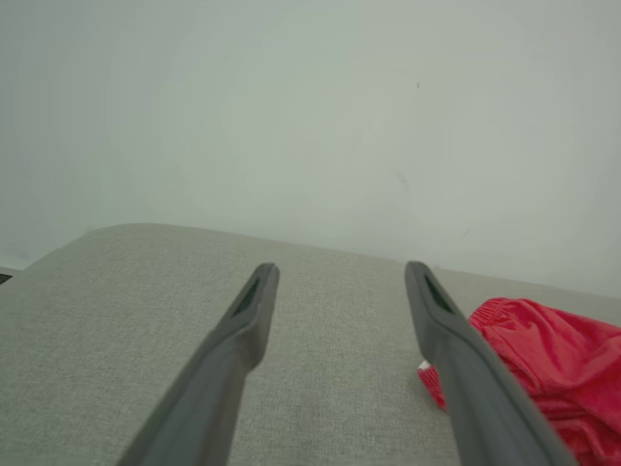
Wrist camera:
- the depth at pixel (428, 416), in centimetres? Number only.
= 20.8
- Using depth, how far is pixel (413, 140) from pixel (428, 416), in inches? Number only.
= 18.4
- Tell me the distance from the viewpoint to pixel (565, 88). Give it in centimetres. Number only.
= 50.5
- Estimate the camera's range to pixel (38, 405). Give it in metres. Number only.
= 0.194
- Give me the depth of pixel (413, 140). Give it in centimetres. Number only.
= 55.7
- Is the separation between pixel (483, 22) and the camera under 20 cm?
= nope
